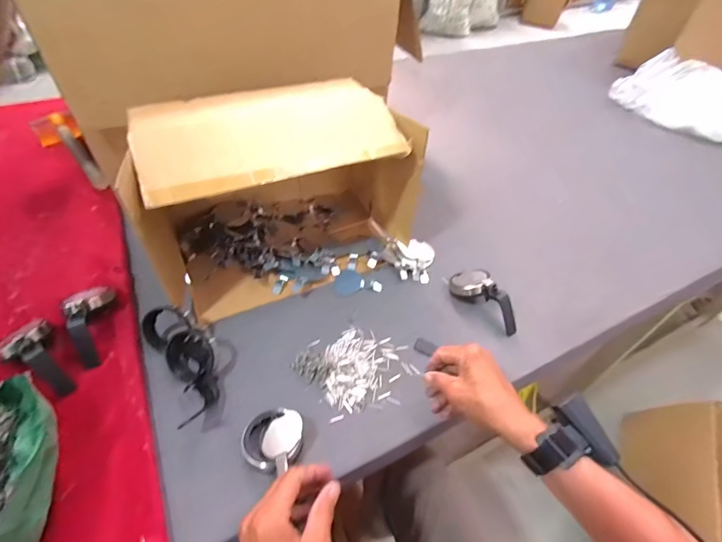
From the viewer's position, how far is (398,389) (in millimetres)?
524

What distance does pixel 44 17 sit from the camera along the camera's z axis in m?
0.484

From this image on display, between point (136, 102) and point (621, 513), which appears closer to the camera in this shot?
point (621, 513)

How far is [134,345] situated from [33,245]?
316 millimetres

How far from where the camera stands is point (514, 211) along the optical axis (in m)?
1.462

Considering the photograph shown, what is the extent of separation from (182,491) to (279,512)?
0.675 feet

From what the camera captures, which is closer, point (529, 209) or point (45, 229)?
point (45, 229)

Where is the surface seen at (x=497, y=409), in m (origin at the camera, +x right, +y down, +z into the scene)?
(0.142, 0.144, 0.390)

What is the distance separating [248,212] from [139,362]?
0.304 m

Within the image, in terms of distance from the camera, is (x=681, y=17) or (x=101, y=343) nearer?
(x=101, y=343)

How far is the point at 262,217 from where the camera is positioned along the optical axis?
0.696m

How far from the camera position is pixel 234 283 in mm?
633

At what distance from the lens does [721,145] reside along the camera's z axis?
1.096 meters

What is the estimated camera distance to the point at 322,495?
1.147ft

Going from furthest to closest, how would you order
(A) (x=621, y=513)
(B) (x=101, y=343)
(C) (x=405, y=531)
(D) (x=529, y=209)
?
1. (D) (x=529, y=209)
2. (C) (x=405, y=531)
3. (B) (x=101, y=343)
4. (A) (x=621, y=513)

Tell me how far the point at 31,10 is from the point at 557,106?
138.3 cm

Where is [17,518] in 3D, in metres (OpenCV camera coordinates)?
(-0.321, 0.232, 0.350)

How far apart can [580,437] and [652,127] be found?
1217 mm

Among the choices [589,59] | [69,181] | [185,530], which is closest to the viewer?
[185,530]

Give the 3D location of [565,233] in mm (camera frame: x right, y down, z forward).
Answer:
(760, -139, 1388)

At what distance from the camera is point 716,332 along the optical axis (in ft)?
5.104

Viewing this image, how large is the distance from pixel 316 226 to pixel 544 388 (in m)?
1.081

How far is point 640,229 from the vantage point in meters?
1.252
